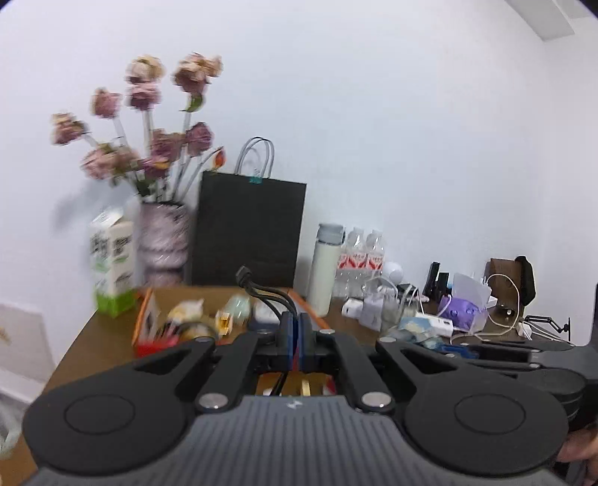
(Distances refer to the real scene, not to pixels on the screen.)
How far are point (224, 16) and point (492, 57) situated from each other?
1.20m

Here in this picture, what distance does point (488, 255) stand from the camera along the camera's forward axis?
1054 mm

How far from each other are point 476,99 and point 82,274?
1.57 meters

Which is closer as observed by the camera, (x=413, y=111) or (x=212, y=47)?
(x=212, y=47)

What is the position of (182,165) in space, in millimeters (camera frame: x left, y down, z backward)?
(255, -189, -570)

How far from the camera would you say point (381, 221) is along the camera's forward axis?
33.87 inches

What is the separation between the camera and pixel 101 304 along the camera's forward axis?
511mm

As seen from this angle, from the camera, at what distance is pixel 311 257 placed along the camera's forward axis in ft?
2.71

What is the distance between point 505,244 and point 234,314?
1.27 m

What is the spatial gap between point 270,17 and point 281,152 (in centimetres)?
43.8

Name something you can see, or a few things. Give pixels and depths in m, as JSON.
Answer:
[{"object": "orange cardboard box", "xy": [143, 317], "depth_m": 0.426}]

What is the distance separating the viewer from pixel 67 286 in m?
0.65

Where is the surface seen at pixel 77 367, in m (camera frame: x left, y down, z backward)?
(0.362, 0.193, -0.325)

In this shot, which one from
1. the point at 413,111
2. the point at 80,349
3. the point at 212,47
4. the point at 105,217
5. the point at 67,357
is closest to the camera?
the point at 67,357

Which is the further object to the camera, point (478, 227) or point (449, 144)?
point (478, 227)

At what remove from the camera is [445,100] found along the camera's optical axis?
81.8cm

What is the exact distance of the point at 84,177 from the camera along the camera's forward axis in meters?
0.60

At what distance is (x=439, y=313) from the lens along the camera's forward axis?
0.73 meters
